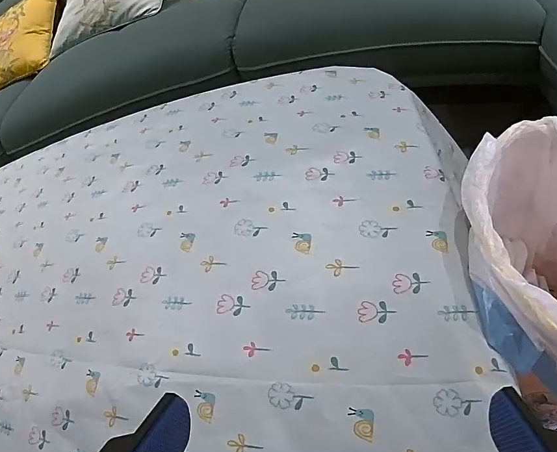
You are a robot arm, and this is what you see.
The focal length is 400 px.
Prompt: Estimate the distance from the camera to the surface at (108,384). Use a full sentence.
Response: Relative to the camera, the surface at (108,384) sits at a depth of 9.9 inches.

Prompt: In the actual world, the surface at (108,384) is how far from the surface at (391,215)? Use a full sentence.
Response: distance from the surface at (108,384) to the surface at (391,215) is roughly 9.5 inches

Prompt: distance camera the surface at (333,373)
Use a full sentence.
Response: The distance from the camera to the surface at (333,373) comes out to 8.7 inches.

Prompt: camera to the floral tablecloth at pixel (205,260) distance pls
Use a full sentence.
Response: Looking through the camera, the floral tablecloth at pixel (205,260) is about 12.0 inches away.

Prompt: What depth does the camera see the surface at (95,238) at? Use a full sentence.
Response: Looking through the camera, the surface at (95,238) is about 14.1 inches away.

